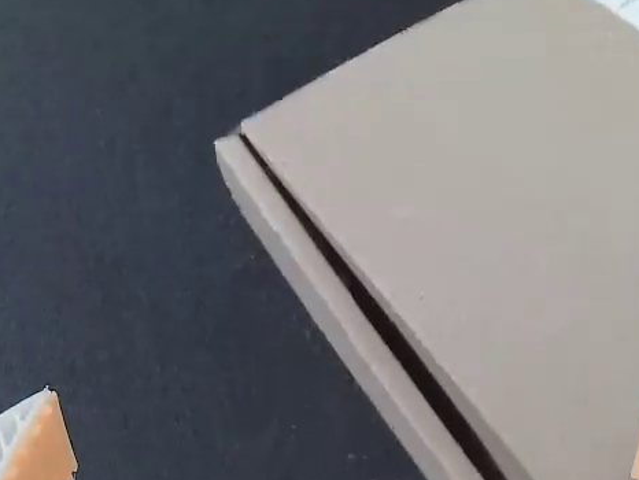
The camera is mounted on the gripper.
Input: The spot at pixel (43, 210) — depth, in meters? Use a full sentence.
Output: The camera is separated from the spot at pixel (43, 210) by 0.255m.
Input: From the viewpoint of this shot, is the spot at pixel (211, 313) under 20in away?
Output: Yes.
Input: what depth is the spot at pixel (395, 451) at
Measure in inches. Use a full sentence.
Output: The camera is separated from the spot at pixel (395, 451) by 9.7in.
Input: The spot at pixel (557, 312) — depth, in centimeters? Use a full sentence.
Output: The spot at pixel (557, 312) is at a depth of 15.5cm.
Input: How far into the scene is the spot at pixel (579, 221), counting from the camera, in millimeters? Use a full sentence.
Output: The spot at pixel (579, 221) lies at roughly 162mm from the camera.
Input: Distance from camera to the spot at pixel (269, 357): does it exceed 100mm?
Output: Yes.
